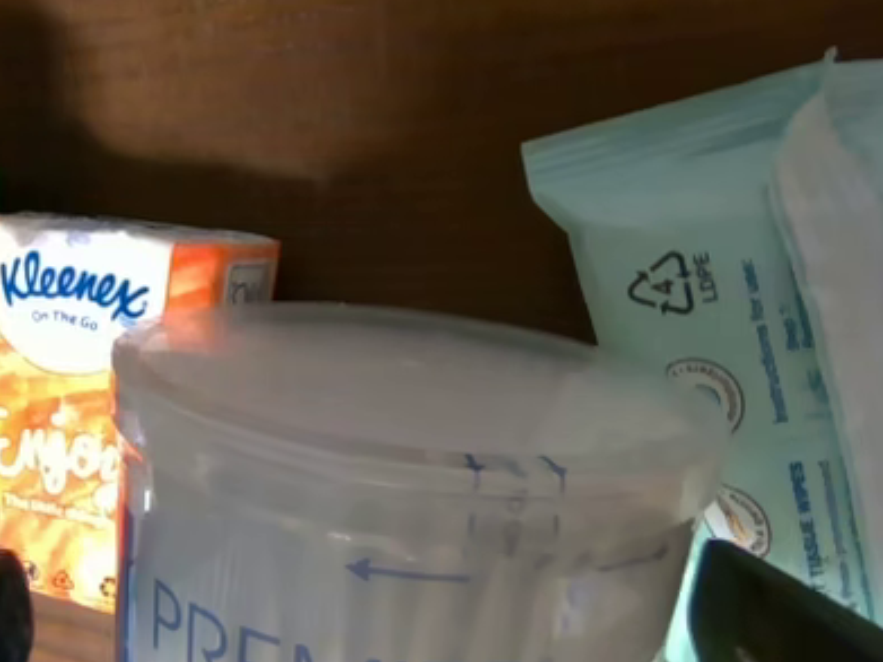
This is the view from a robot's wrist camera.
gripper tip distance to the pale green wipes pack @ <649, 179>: 0.078 meters
